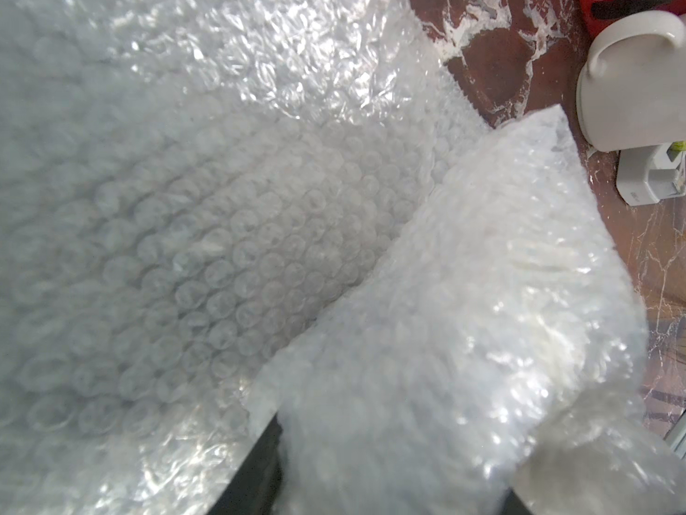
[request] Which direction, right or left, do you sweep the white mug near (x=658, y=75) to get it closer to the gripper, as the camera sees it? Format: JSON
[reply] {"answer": "left"}
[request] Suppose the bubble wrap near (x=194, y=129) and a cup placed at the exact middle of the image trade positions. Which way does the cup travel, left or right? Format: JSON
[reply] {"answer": "left"}
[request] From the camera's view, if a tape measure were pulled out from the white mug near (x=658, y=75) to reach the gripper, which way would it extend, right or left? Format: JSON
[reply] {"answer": "left"}
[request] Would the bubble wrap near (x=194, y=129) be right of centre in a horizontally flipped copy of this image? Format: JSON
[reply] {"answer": "yes"}
